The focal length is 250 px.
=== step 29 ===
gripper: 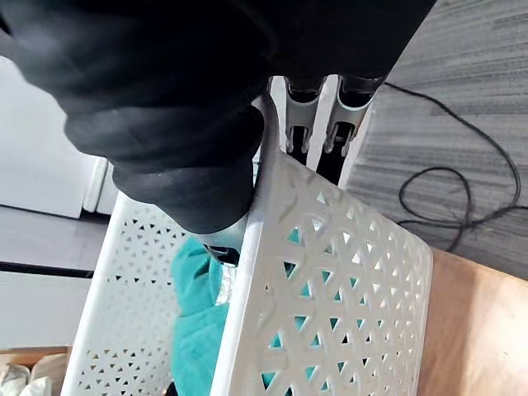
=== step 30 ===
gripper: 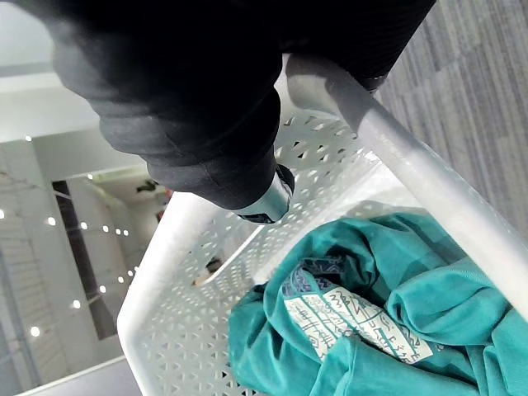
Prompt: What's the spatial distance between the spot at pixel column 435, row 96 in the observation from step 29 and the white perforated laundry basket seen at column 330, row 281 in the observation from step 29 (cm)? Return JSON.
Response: {"result_cm": 78.2}

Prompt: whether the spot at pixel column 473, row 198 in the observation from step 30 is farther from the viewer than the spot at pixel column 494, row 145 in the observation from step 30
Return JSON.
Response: {"result": false}

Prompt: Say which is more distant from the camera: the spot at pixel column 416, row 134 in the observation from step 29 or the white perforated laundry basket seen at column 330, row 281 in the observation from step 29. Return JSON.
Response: {"result": "spot at pixel column 416, row 134 in the observation from step 29"}

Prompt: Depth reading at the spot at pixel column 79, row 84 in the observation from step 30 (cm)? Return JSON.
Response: {"result_cm": 4.5}

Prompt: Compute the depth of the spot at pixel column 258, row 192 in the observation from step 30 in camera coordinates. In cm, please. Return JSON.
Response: {"result_cm": 7.8}

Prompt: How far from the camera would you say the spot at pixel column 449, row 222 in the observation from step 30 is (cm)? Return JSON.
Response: {"result_cm": 6.1}

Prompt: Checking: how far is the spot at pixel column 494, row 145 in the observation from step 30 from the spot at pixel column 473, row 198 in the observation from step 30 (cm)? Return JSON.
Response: {"result_cm": 82.8}

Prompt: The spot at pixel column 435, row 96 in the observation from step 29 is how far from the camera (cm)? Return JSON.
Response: {"result_cm": 65.9}

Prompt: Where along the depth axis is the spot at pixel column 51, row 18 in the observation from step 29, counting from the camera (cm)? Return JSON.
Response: {"result_cm": 3.5}

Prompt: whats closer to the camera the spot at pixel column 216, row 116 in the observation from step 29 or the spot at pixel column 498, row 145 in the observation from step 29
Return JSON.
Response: {"result": "spot at pixel column 216, row 116 in the observation from step 29"}

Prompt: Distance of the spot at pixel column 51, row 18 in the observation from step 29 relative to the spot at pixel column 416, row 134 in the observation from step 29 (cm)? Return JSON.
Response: {"result_cm": 80.9}

